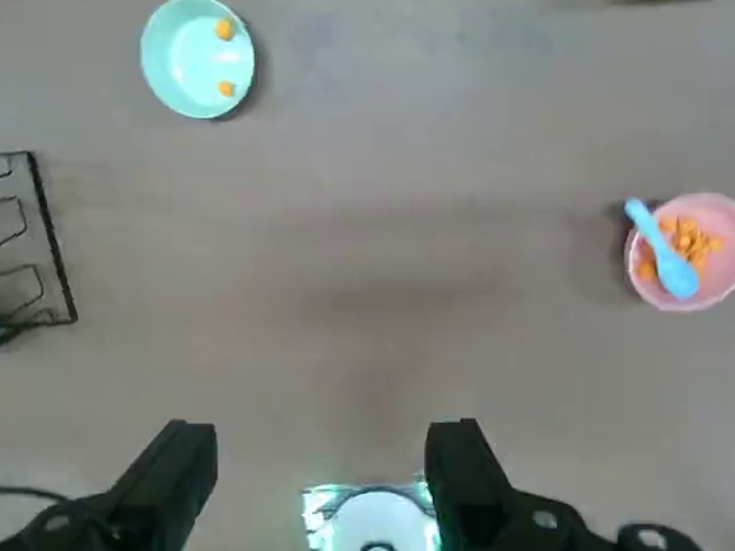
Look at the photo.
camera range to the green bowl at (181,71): 551 mm
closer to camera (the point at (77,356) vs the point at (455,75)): The point at (455,75)
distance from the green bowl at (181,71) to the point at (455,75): 310 mm
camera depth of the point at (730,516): 740 mm
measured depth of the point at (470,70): 553 mm
